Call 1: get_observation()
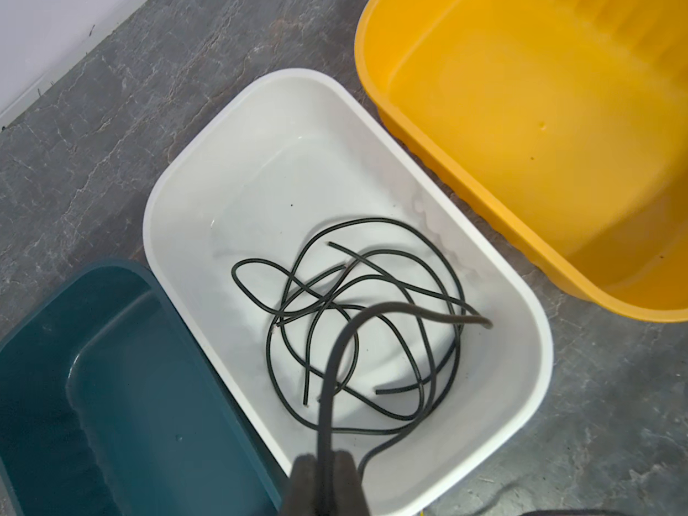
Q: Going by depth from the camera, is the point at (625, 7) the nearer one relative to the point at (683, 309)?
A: no
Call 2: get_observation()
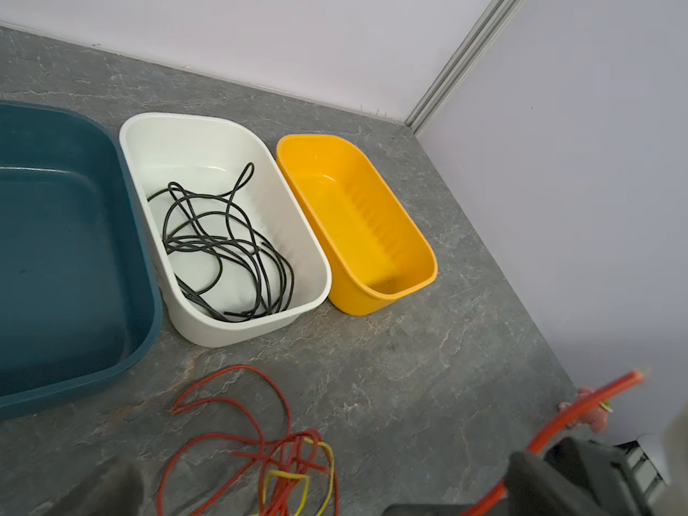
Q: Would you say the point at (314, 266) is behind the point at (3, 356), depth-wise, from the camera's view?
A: yes
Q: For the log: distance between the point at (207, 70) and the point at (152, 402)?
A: 51.6 cm
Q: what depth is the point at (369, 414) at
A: 39.8 cm
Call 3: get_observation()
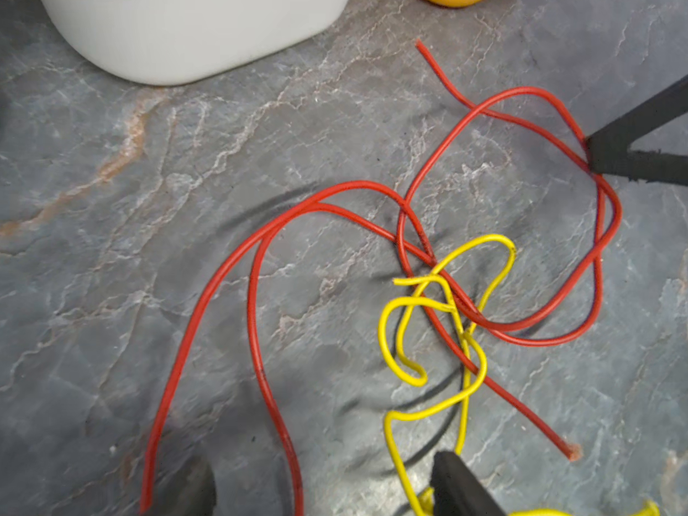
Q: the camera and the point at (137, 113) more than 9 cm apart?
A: yes
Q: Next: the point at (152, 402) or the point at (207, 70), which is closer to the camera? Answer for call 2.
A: the point at (152, 402)
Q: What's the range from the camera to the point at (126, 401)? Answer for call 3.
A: 12.1 cm
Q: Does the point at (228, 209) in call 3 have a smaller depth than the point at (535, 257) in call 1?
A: yes
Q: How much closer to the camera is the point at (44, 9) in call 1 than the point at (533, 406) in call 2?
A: 22.9 cm
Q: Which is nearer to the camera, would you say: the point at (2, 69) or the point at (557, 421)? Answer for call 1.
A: the point at (557, 421)
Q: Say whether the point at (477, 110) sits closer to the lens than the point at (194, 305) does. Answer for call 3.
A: no
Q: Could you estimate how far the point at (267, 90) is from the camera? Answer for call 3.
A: 17.8 cm
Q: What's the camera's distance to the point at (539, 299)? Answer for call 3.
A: 19.6 cm
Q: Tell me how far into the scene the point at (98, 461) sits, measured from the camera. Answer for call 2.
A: 25.3 cm
